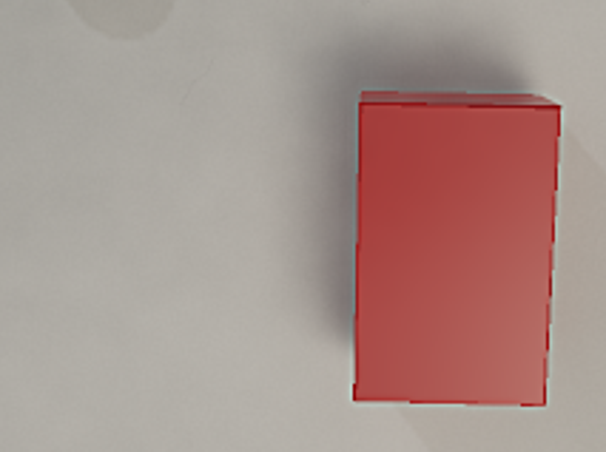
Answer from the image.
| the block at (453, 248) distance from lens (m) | 0.196 |
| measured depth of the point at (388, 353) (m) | 0.201 |
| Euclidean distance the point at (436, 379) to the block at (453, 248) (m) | 0.026 |
